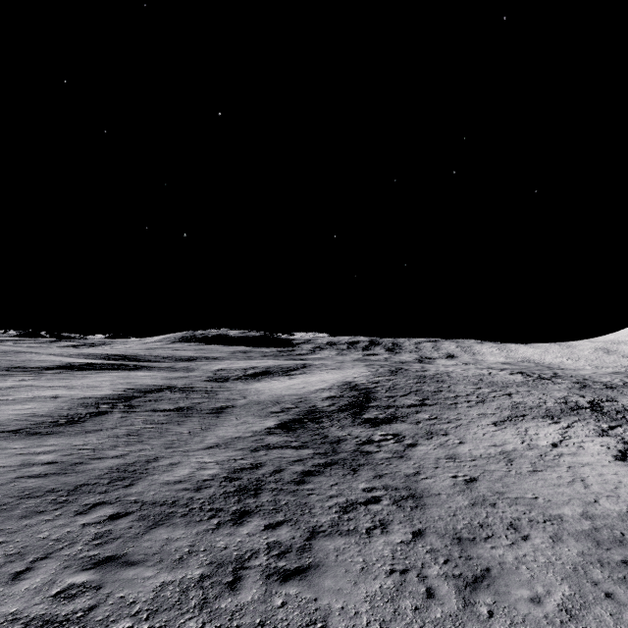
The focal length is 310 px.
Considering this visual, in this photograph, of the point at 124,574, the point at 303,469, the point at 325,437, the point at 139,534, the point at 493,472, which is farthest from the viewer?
the point at 325,437

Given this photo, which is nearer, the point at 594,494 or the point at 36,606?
the point at 36,606

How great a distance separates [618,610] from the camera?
6.58 meters

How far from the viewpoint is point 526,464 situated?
1527cm

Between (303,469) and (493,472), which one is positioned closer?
(303,469)

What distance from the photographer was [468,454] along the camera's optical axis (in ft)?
53.8

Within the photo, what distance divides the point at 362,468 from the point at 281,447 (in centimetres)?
432

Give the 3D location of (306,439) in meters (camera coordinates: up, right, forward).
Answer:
(-6.99, -0.41, 17.53)

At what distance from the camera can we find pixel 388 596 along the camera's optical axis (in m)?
6.47

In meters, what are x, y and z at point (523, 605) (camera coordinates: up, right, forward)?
(-6.09, 4.37, 6.55)

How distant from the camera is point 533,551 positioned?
8.46 meters

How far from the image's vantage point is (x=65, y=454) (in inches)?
483

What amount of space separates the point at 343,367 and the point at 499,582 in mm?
43807

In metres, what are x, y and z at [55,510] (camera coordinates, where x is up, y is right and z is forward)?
(-5.29, -6.95, 8.45)

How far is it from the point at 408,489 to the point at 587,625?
615 centimetres

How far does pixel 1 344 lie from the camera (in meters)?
68.2

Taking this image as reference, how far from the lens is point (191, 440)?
51.8 ft

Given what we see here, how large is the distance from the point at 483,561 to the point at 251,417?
15.8m

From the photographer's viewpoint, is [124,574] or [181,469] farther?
[181,469]

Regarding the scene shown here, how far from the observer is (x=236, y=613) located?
5688 millimetres

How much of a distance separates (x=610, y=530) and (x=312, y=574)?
31.8 ft

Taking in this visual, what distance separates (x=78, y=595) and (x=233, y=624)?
2.94m

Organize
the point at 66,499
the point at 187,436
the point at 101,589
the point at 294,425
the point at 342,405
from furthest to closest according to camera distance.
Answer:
the point at 342,405 → the point at 294,425 → the point at 187,436 → the point at 66,499 → the point at 101,589
